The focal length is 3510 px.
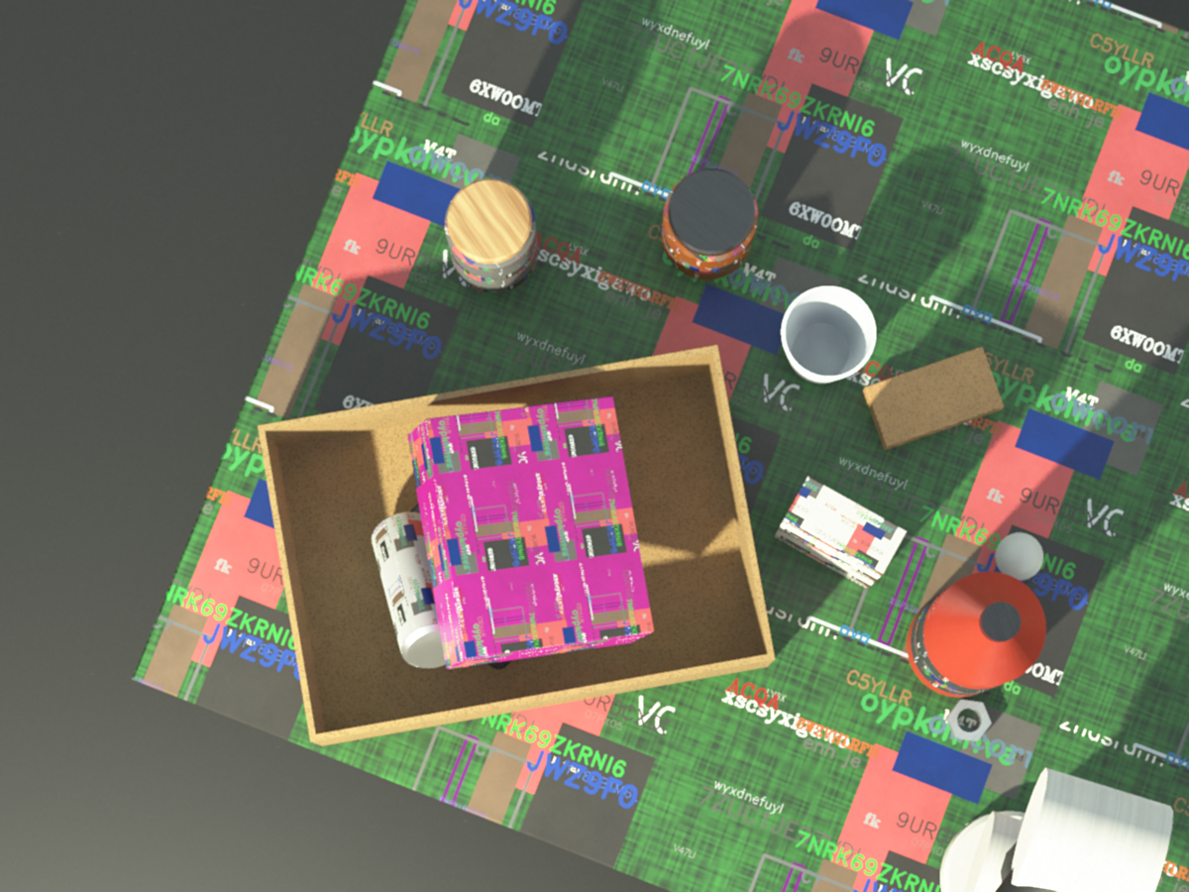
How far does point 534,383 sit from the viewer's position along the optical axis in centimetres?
286.1

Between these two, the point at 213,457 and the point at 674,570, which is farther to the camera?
the point at 213,457

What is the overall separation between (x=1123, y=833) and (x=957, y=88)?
0.802 m

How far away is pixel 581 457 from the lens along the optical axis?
2.826m

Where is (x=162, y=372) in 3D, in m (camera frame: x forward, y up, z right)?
(3.701, 0.078, -0.456)

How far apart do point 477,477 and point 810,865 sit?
0.447 m

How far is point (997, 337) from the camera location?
117.57 inches

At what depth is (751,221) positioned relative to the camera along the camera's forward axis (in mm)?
2876

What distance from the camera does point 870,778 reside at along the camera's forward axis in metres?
2.944

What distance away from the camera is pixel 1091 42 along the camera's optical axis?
3.015 metres

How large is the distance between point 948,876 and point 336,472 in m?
0.614

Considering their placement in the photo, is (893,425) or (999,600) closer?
(999,600)

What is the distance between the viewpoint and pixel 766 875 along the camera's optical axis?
293.5 centimetres

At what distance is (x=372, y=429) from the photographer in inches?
116.90

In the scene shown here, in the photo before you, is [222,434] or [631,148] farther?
[222,434]

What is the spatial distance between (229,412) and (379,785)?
1.385ft

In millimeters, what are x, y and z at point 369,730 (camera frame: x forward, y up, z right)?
(2829, -229, -182)
